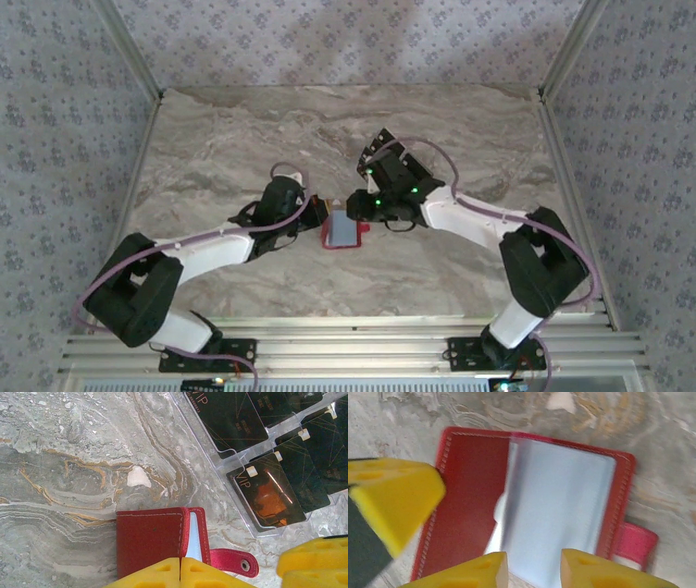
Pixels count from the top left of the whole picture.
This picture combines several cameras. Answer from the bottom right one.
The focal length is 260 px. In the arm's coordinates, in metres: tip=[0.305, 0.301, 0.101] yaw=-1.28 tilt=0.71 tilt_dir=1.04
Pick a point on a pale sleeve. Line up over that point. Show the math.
Pale sleeve: at (563, 504)
Going straight down, the gripper lands at: (597, 526)
Error right in the picture ≈ -0.022 m
Error up in the picture ≈ 0.013 m
Picture right, in the arm's axes = (cos(yaw), sin(yaw)) = (cos(-1.28), sin(-1.28)) = (0.287, -0.958)
Picture up, in the arm's axes = (-sin(yaw), cos(yaw)) = (0.958, 0.287)
Move = error right * picture right + error up * picture up = -0.022 * (0.287, -0.958) + 0.013 * (0.958, 0.287) = (0.006, 0.025) m
Target = tip + move = (0.305, 0.301) + (0.006, 0.025) = (0.311, 0.326) m
Length of the move = sqrt(0.006^2 + 0.025^2) = 0.026 m
Lined up before moving (within 0.02 m)? 0.026 >= 0.02, so no
